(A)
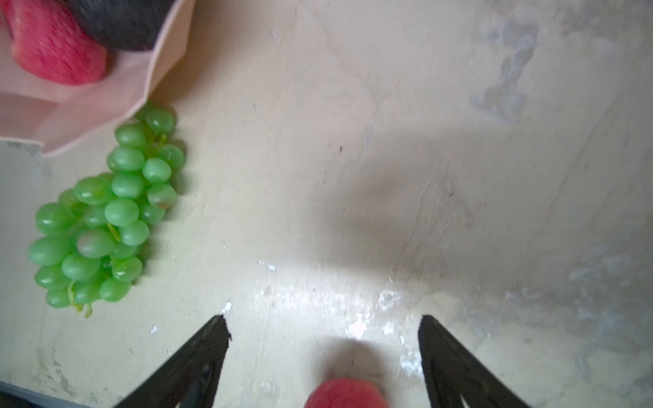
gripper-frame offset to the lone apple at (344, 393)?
14 mm to the right, 69 mm down and 12 mm forward in the gripper frame.

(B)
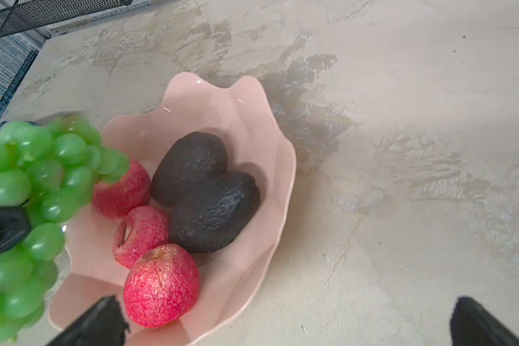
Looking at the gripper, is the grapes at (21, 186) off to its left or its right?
For the grapes at (21, 186), it's left.

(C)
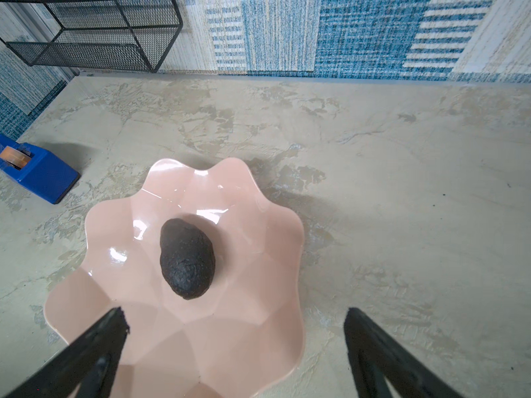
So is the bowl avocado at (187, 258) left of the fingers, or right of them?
The answer is left.

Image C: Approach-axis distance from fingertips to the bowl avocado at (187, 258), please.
The bowl avocado at (187, 258) is 111 mm ahead.

